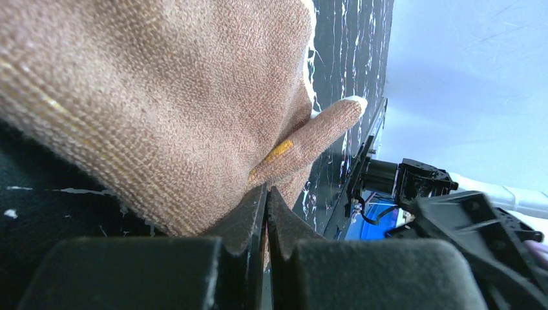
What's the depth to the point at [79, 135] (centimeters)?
6.2 cm

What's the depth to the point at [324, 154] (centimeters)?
28.8 cm

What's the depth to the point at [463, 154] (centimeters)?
72.5 cm

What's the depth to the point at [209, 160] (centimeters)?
10.0 cm

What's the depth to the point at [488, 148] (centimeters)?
69.0 cm

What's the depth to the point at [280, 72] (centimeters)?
12.9 cm

